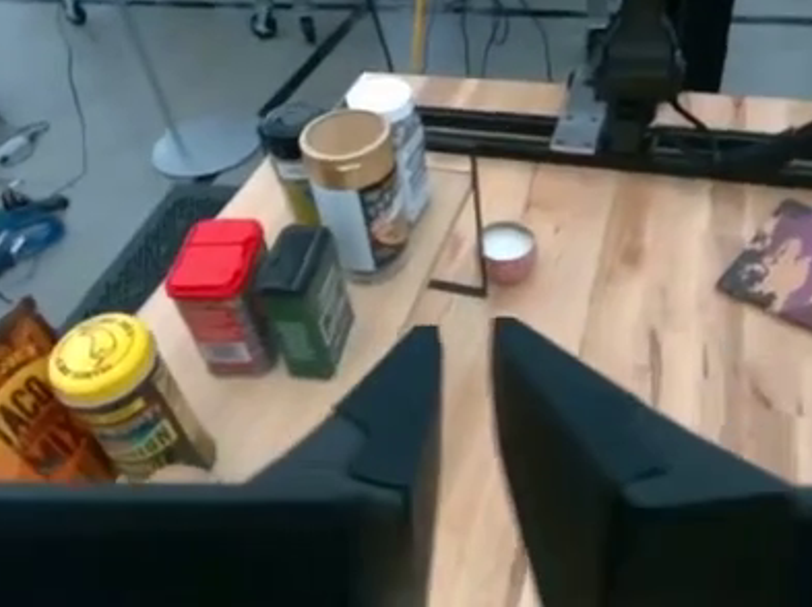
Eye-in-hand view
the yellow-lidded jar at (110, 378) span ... 9 cm
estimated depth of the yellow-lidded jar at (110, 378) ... 31 cm
